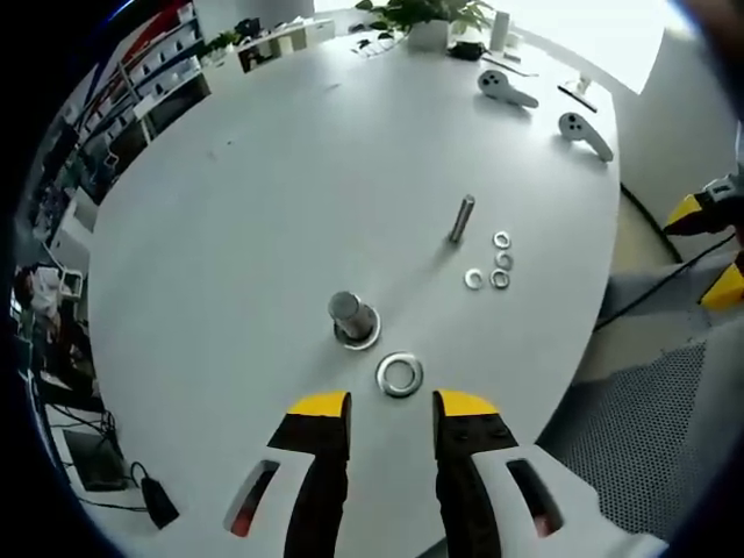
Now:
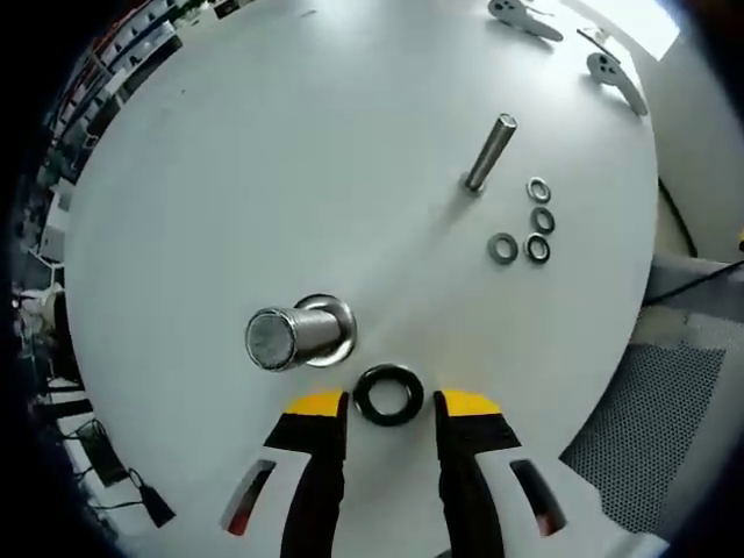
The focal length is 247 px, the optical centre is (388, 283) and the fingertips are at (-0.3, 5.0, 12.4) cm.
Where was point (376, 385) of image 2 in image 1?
[391, 368]
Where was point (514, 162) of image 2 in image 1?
[484, 220]
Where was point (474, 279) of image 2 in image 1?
[453, 303]
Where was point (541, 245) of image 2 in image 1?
[503, 277]
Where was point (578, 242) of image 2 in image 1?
[535, 277]
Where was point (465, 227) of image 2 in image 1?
[448, 267]
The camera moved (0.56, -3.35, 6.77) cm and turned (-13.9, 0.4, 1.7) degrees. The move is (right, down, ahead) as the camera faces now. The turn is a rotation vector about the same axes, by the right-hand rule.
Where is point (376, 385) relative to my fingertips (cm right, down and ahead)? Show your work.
In image 1: (391, 368)
Lens distortion: small
With the camera's turn undone = (391, 368) rotated by (13.9, -0.4, -1.7) degrees = (391, 305)
Disparity in y = 305 - 385 = -80 px
Pixels from centre = 305 - 283 = 22 px
Depth = (focal length * move down - pixels from centre * move ahead) / disparity = (247 * (-3.35) - 22 * 6.77) / (-80) = (-827.45 - 148.94) / (-80) = -976.39 / (-80) = 12.2 cm
Right of the camera: about -0.6 cm
Down from the camera: about 5.4 cm
Offset = (right, down, depth) - fingertips = (-0.6, 5.4, 12.2) - (-0.3, 5.0, 12.4) = (-0.3, 0.4, -0.2) cm
Between the fingers? yes
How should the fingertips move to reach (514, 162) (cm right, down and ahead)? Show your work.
In image 1: (484, 220)
Lens distortion: too large to triangulate
Estimated depth: about 14.0 cm
Right of the camera: about 8.8 cm
Down from the camera: about -8.4 cm
Offset = (right, down, depth) - fingertips = (8.8, -8.4, 14.0) - (-0.3, 5.0, 12.4) = (9.1, -13.4, 1.6) cm
Between the fingers? no
